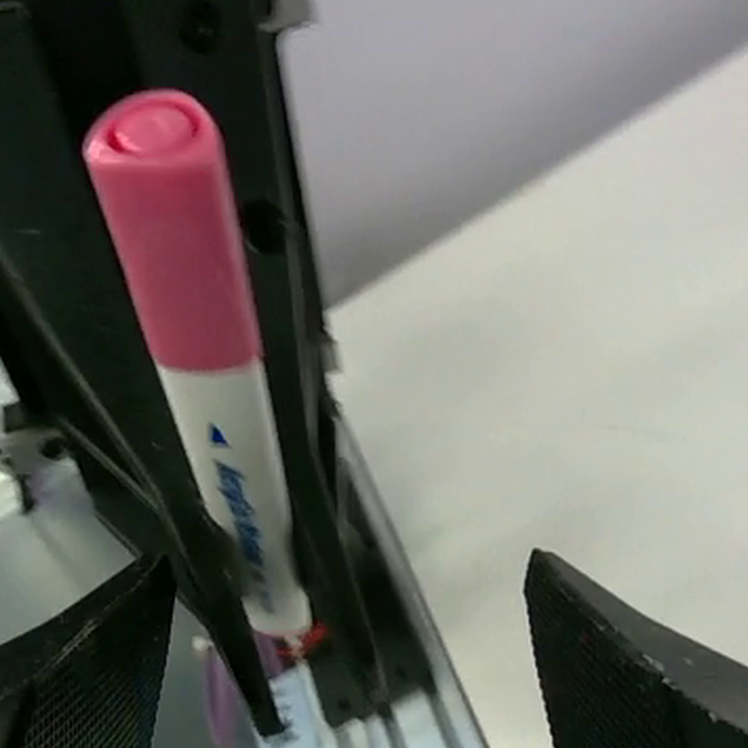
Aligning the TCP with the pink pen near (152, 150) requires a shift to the left.
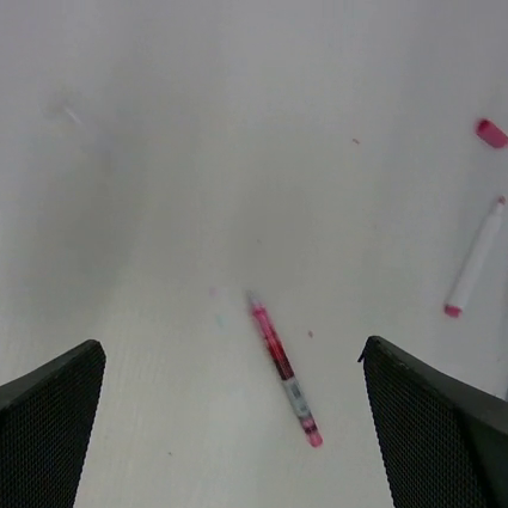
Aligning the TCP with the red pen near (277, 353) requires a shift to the right.
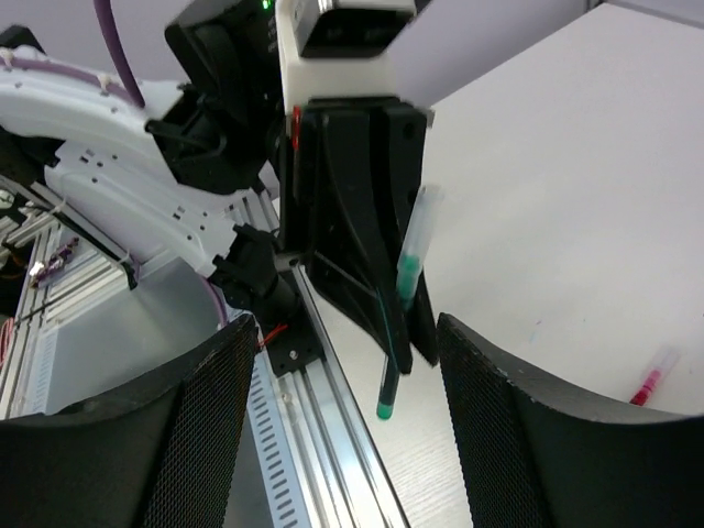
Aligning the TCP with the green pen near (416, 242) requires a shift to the right.
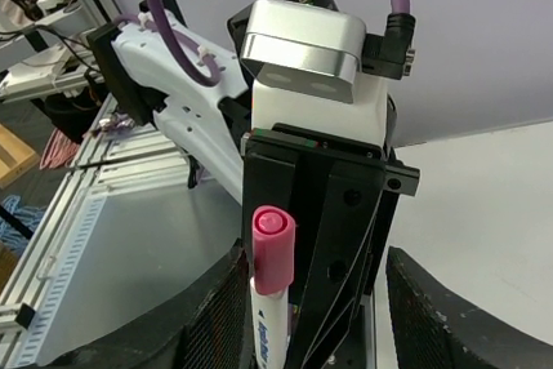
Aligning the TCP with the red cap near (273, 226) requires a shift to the left.
